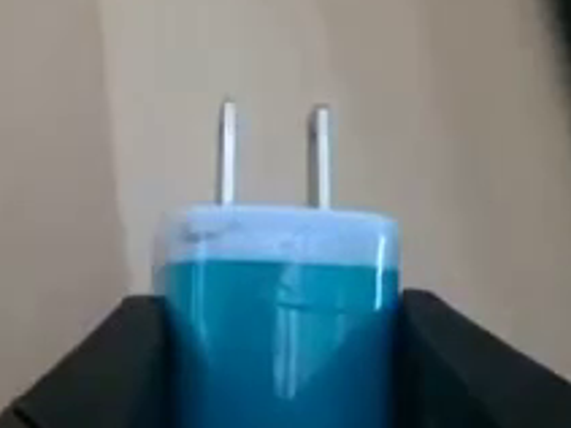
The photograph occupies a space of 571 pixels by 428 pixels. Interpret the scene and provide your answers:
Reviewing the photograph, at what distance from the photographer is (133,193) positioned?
160 mm

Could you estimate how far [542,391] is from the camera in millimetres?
80

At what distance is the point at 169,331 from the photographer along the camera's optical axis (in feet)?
0.322

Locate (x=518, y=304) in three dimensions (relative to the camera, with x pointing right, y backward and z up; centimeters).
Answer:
(4.5, -17.8, -1.8)

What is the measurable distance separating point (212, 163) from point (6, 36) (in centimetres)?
4.5

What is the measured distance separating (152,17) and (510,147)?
0.078m

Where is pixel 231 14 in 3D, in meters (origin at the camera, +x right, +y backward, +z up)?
(-0.011, -0.175, 0.040)

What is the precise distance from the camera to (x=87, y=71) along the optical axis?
163 mm

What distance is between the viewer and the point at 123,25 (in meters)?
0.168

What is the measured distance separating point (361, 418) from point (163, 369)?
2.2 centimetres

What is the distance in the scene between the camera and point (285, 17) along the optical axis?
17.9cm

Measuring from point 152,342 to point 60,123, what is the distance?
0.081 m

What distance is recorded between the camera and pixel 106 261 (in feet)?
0.512

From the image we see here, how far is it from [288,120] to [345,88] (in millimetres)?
14

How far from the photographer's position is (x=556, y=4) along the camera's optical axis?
19.9 cm

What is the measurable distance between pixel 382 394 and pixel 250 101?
8.5 centimetres

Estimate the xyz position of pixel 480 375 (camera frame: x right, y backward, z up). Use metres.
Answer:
(0.018, -0.083, -0.015)

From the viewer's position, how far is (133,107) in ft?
0.540
